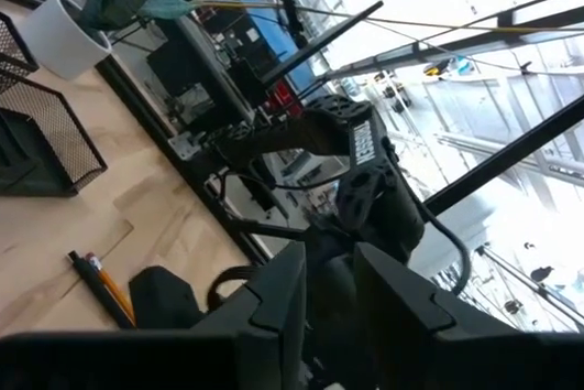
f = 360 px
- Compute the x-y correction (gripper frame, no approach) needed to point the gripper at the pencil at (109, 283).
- Left: 19.7 cm, down: 14.5 cm.
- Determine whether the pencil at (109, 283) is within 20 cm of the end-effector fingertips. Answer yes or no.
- No.
